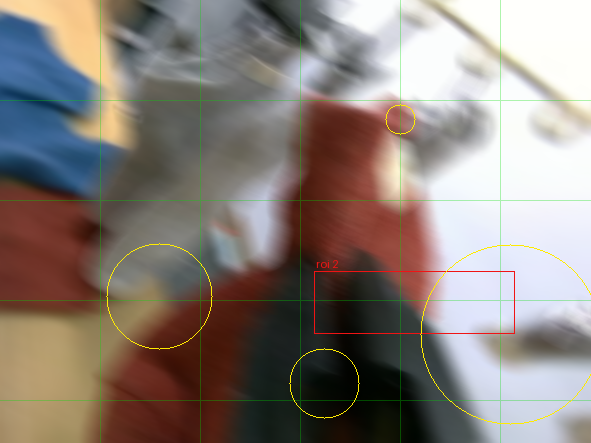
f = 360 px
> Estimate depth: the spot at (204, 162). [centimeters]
19.0
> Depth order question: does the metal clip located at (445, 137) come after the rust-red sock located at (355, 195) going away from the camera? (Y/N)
Y
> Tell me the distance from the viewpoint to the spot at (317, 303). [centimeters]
6.8
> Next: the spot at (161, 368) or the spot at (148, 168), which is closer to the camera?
spot at (161, 368)
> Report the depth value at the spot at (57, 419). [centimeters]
18.8
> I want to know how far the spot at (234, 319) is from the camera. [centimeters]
10.0
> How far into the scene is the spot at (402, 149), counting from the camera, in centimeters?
10.9
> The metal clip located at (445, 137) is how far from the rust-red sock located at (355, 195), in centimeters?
5.1
